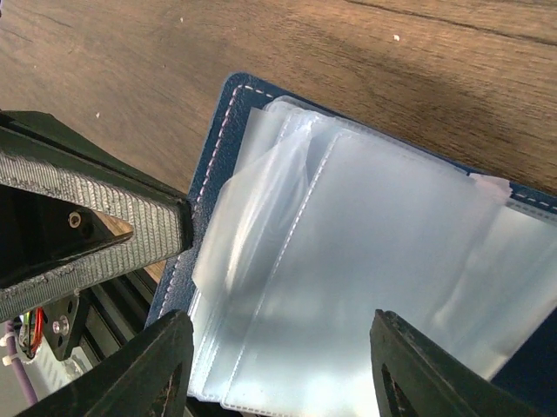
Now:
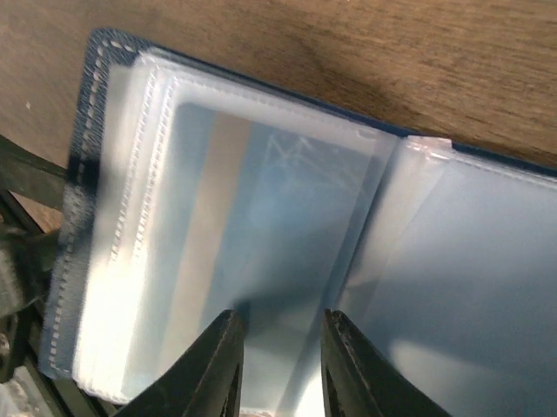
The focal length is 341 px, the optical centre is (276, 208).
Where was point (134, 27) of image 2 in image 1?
[204, 52]
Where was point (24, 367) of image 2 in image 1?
[80, 347]
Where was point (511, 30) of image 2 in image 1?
[532, 71]
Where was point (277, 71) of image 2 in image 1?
[334, 95]
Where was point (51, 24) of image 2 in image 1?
[125, 47]
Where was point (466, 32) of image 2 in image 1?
[496, 71]
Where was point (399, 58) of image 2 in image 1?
[439, 89]
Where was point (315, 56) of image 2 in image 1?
[368, 84]
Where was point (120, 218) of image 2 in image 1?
moved
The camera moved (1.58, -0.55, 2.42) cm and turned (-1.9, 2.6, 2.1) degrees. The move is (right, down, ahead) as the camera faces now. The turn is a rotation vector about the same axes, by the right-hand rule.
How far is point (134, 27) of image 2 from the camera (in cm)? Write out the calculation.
In image 1: (204, 52)
Lens distortion: small
Corrected for the turn = (204, 52) rotated by (1.9, -2.6, -2.1) degrees = (180, 39)
Parallax in x = 180 - 134 = 46 px
Pixels from centre = 180 - 276 = -96 px
Depth = (focal length * move right - pixels from centre * move ahead) / parallax = (341 * 1.58 - (-96) * 2.42) / 46 = (538.78 - (-232.32)) / 46 = 771.1 / 46 = 16.8 cm
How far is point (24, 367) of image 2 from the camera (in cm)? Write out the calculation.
In image 1: (80, 347)
Lens distortion: small
Corrected for the turn = (80, 347) rotated by (1.9, -2.6, -2.1) degrees = (67, 345)
Parallax in x = 67 - 24 = 43 px
Pixels from centre = 67 - 276 = -209 px
Depth = (focal length * move right - pixels from centre * move ahead) / parallax = (341 * 1.58 - (-209) * 2.42) / 43 = (538.78 - (-505.78)) / 43 = 1044.56 / 43 = 24.3 cm
